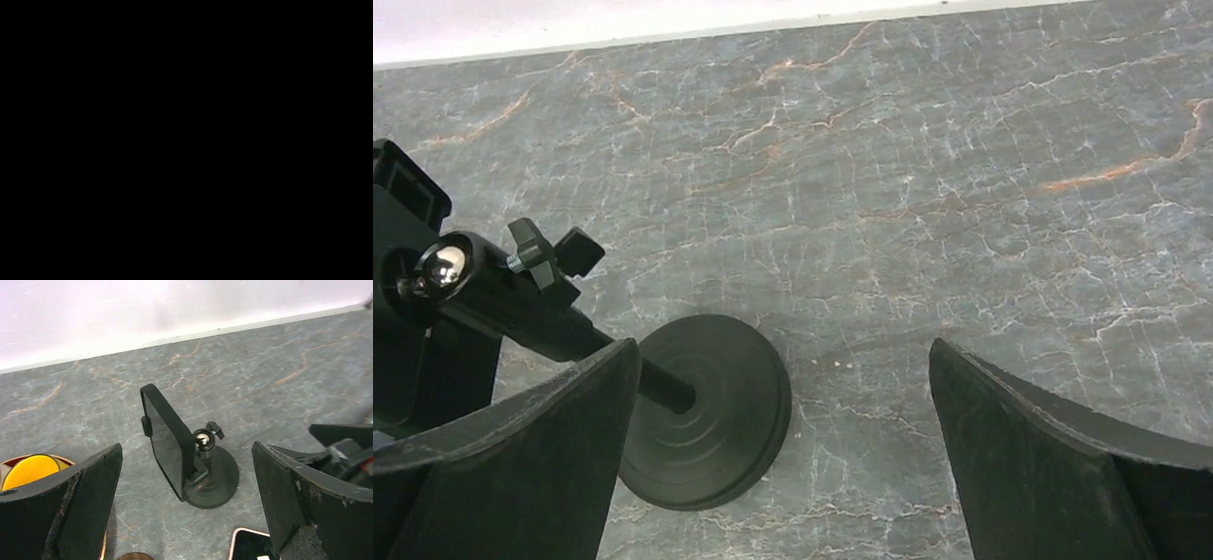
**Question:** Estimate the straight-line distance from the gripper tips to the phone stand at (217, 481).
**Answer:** ~24.7 cm

